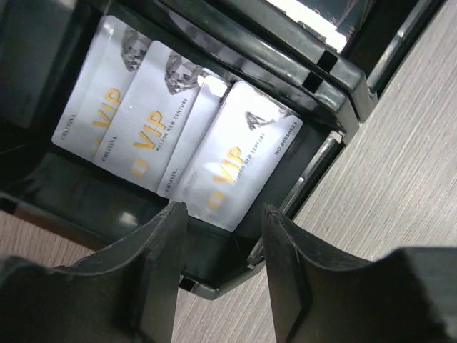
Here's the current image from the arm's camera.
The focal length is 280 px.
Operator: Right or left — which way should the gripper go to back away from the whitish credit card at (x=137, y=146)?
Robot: right
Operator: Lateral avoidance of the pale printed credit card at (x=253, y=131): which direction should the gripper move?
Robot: left
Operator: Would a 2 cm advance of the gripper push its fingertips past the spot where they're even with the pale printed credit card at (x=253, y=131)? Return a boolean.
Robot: false
